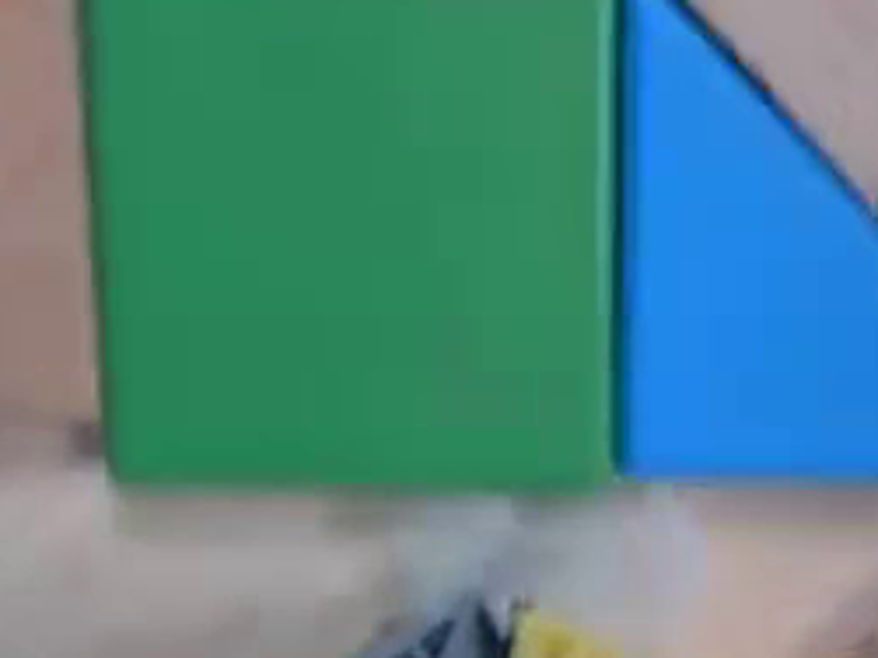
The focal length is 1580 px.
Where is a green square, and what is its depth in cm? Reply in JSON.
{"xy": [351, 159], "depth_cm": 10.5}
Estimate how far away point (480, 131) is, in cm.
10.5
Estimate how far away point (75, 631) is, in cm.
12.0
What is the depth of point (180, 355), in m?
0.108
